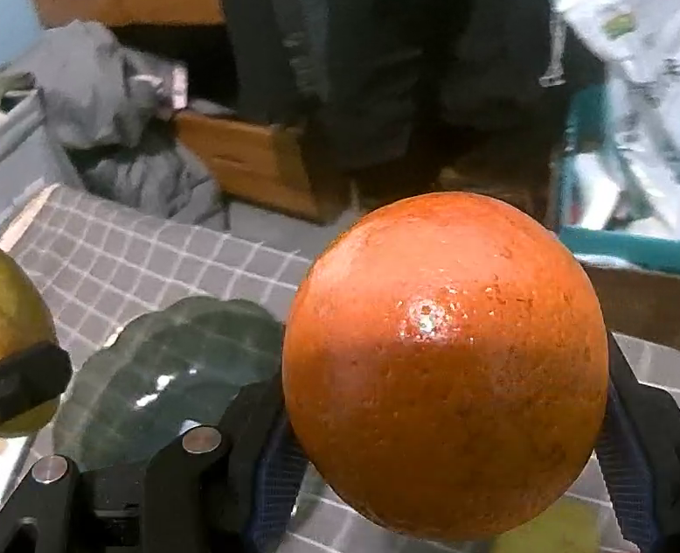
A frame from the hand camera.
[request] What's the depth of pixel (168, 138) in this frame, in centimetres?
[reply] The camera sees pixel (168, 138) at a depth of 106.3 centimetres.
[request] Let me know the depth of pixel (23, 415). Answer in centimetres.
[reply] The camera is separated from pixel (23, 415) by 15.8 centimetres.
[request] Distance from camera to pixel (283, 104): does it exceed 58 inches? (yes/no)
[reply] no
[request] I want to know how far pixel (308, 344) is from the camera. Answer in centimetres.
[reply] Along the camera's viewing axis, pixel (308, 344) is 8.6 centimetres out.
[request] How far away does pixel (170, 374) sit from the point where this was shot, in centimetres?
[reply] The range from the camera to pixel (170, 374) is 45.9 centimetres.
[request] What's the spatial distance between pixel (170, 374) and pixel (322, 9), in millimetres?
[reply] Measured in 3D, the distance from pixel (170, 374) to pixel (322, 9) is 429 millimetres.
